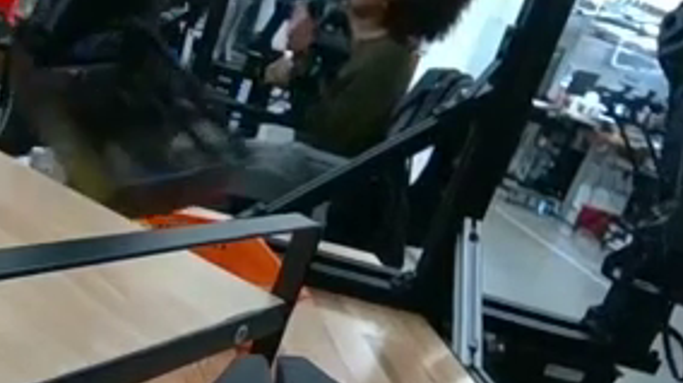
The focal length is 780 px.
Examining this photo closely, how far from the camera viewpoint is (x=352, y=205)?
0.895 metres

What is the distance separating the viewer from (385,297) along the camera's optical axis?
83.6 cm

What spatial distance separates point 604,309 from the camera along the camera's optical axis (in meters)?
0.934

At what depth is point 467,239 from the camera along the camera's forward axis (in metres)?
0.827

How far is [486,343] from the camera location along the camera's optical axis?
0.865 m

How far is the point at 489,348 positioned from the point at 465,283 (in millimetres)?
97

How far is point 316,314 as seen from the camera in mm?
732

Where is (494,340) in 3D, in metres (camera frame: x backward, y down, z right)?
(-0.867, 0.162, 0.161)

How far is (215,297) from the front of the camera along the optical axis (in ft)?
0.928

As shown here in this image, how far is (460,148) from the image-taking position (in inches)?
32.44

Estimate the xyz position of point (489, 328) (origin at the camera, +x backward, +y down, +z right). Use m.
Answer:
(-0.863, 0.149, 0.155)

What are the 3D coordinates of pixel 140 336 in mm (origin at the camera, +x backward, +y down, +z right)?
(-229, 44, -61)

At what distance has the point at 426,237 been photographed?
874 mm
